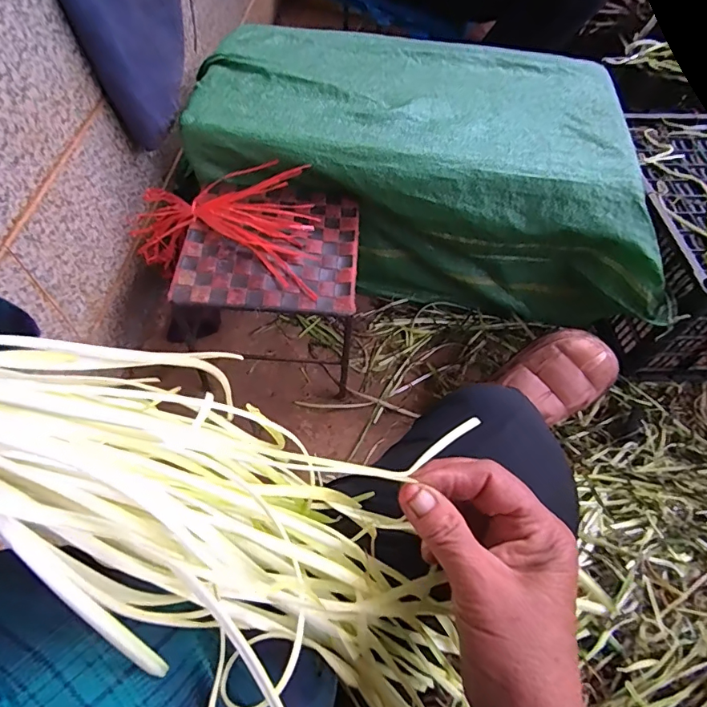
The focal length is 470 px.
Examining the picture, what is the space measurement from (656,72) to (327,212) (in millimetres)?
755

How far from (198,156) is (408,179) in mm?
300

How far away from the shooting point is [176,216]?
0.685 m

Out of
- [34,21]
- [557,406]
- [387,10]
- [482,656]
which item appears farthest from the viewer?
[387,10]

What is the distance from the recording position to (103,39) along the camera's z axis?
579mm

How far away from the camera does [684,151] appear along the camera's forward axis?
0.847m

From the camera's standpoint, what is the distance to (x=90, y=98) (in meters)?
0.605

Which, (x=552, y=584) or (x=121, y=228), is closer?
(x=552, y=584)

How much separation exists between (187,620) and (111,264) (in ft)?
1.990

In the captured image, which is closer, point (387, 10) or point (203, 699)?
point (203, 699)

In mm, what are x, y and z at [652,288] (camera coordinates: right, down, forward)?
(439, -96, 687)

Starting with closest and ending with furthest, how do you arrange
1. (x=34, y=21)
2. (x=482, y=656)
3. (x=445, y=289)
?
1. (x=482, y=656)
2. (x=34, y=21)
3. (x=445, y=289)

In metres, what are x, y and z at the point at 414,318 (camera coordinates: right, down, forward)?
(0.113, -0.065, 0.870)

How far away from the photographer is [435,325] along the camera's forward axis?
0.869 metres

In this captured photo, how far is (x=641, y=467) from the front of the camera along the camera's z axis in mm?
704

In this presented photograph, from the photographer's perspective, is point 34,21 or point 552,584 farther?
point 34,21

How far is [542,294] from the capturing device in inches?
31.42

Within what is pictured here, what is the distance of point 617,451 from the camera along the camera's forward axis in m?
0.730

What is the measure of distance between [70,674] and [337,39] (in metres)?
0.917

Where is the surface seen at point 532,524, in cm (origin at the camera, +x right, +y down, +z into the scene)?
(8.8, 8.4, 22.9)

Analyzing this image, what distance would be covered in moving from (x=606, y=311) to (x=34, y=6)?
847 millimetres

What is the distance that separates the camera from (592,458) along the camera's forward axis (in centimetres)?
72.2

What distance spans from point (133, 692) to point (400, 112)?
2.355 feet
